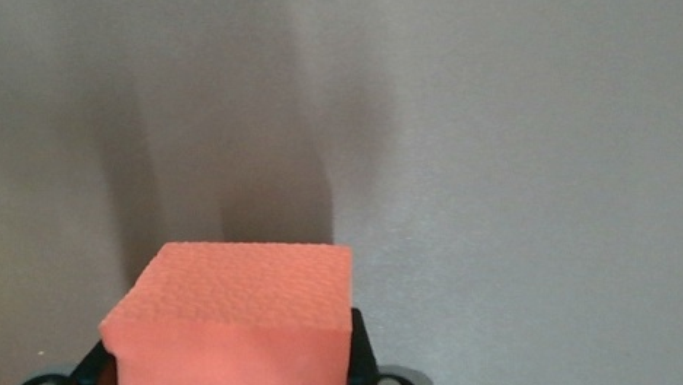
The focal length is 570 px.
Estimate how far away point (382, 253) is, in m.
0.193
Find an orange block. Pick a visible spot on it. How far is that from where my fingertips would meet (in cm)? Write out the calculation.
Where the fingertips would meet: at (240, 357), depth ≈ 16.4 cm
Orange block: at (230, 334), depth ≈ 12.5 cm
Forward = object depth - fingertip depth = 12.5 - 16.4 = -3.9 cm
Right of the fingertips ≈ 0.0 cm
Down from the fingertips ≈ -2.0 cm
Distance = √(forward² + right² + down²) = √((-3.9)² + 0.0² + (-2.0)²) = 4.4 cm
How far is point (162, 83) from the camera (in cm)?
18.4
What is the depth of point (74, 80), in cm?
18.5
